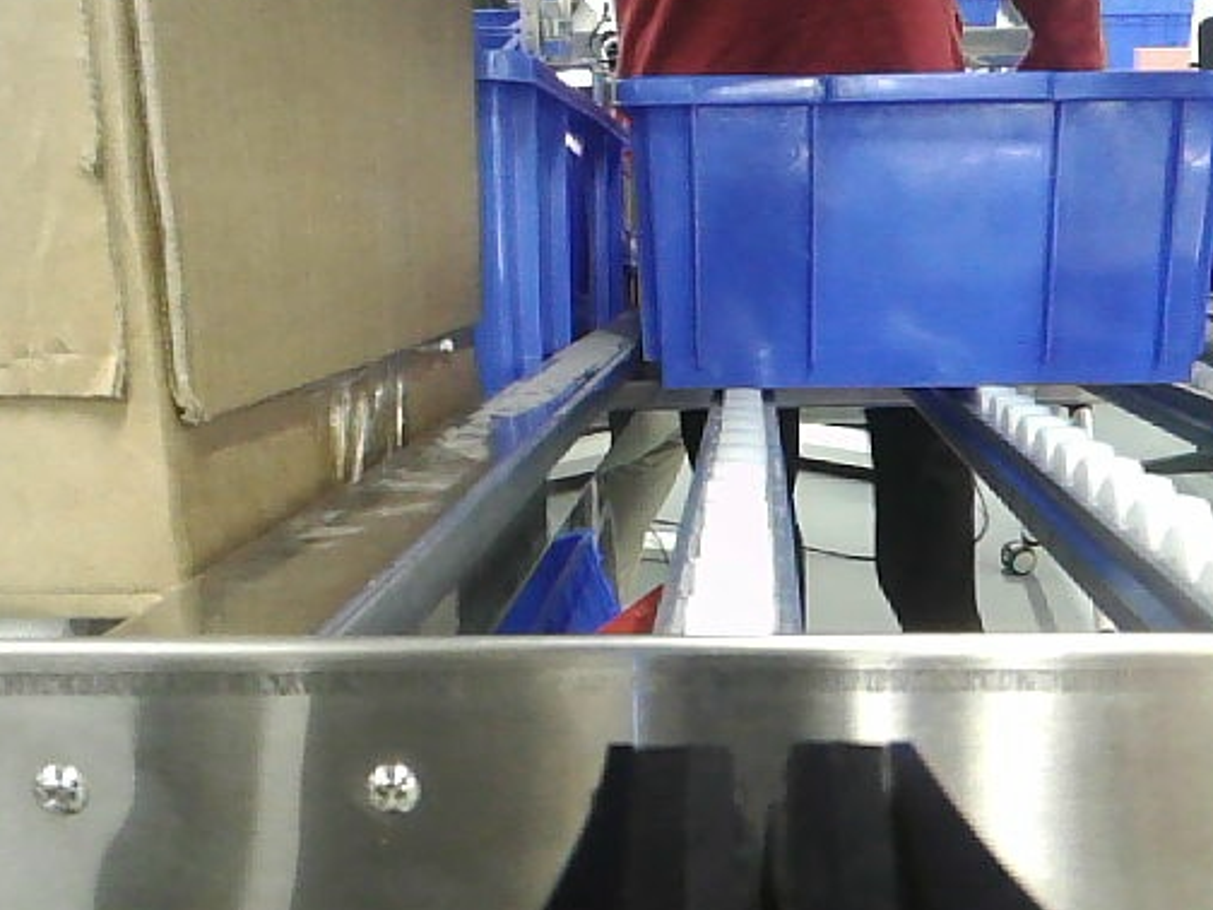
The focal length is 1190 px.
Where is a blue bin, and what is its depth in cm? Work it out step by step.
Position in the image: (930, 217)
Edges: (937, 76), (942, 386)
Apparent size = √((942 - 937)² + (386 - 76)²) = 310 px
Real size ≈ 18.0 cm
Distance from the camera = focal length · real size / apparent size = 1190 · 18.0 / 310 = 69.1 cm
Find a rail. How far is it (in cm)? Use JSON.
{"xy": [1134, 807], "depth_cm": 21.2}
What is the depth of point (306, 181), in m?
0.367
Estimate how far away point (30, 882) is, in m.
0.211
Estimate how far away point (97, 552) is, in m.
0.301
